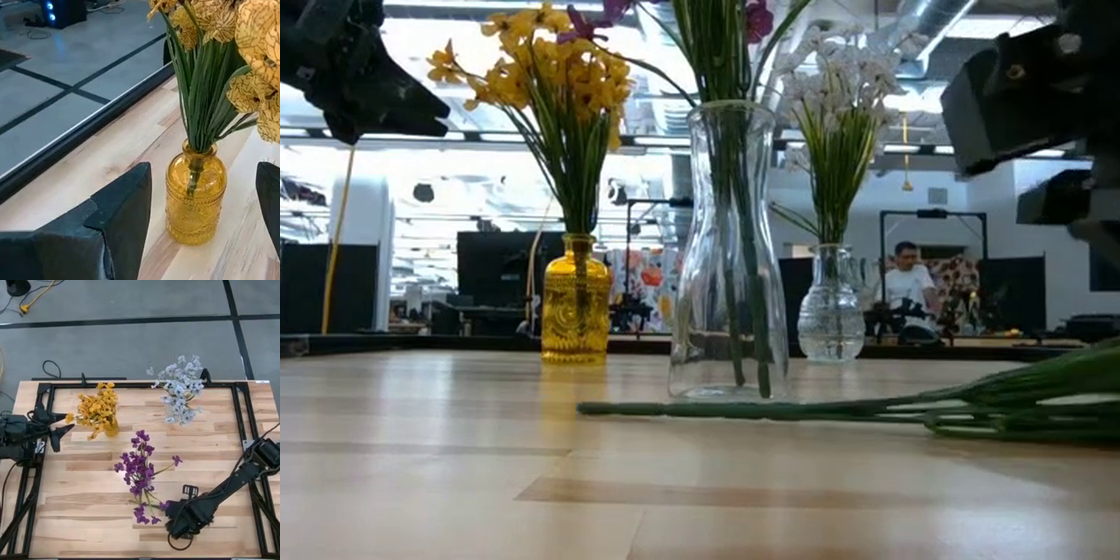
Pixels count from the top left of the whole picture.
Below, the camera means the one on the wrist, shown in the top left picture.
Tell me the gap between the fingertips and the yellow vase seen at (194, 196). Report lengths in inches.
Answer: 6.5 inches
